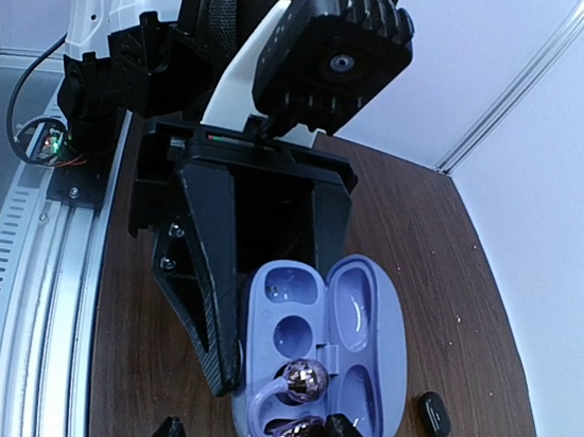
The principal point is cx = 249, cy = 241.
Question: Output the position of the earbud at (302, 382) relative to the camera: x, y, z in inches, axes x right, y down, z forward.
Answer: [0.6, 1.6, 3.8]

